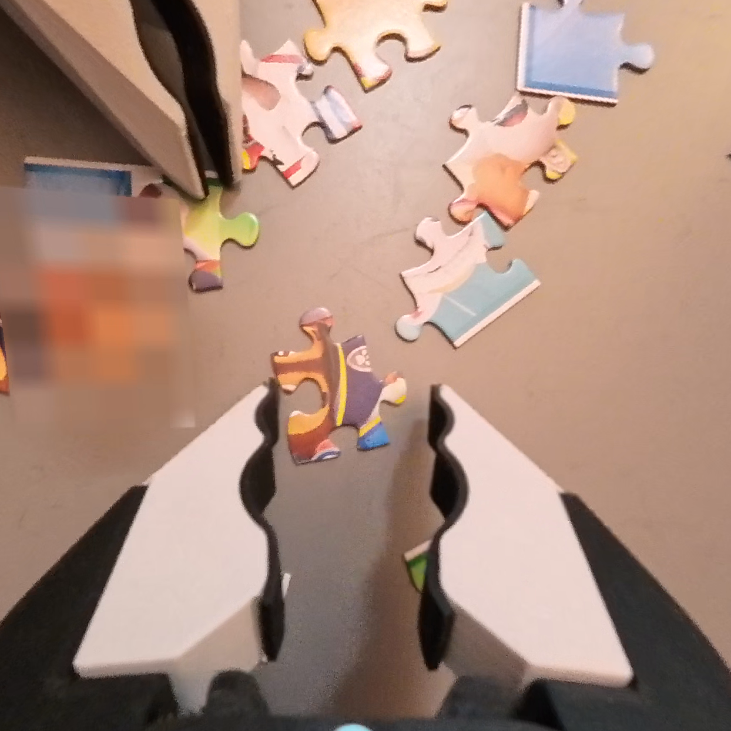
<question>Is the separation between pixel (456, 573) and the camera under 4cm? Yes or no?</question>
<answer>No</answer>
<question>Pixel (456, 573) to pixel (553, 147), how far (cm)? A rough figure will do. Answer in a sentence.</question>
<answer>A straight line from pixel (456, 573) to pixel (553, 147) would be 17cm long.</answer>
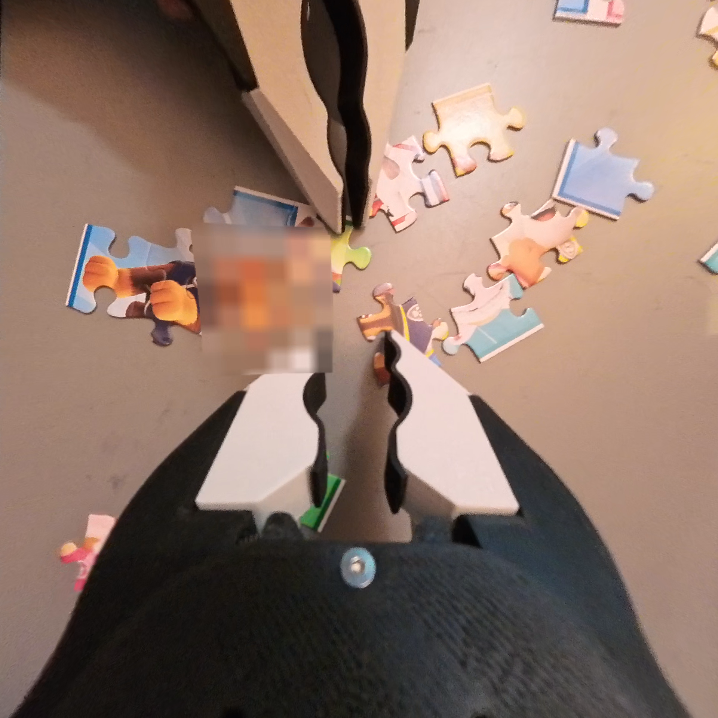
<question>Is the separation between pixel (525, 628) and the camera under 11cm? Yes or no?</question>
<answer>Yes</answer>
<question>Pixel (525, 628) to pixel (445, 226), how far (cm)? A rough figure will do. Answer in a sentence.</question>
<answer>A straight line from pixel (525, 628) to pixel (445, 226) would be 16cm long.</answer>
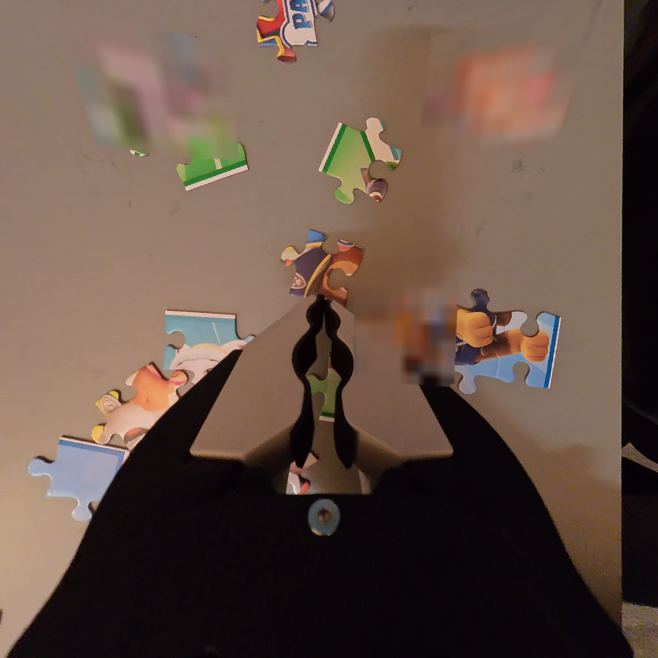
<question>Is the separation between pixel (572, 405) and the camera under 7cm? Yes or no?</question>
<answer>No</answer>
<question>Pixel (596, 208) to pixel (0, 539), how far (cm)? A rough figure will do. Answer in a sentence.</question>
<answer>A straight line from pixel (596, 208) to pixel (0, 539) would be 39cm long.</answer>
